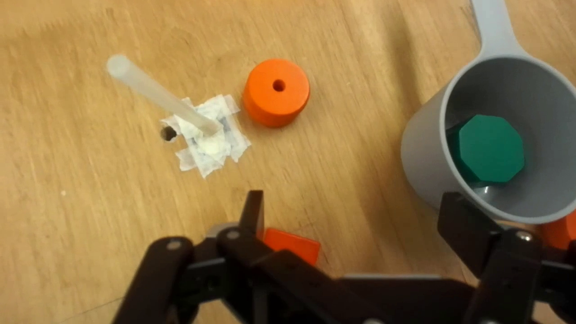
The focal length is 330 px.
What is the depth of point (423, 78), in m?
0.23
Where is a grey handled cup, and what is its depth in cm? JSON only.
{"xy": [421, 153], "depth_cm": 17.7}
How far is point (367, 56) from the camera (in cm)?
22.4
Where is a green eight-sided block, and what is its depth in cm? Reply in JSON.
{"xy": [491, 148], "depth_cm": 17.3}
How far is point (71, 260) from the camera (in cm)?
17.7
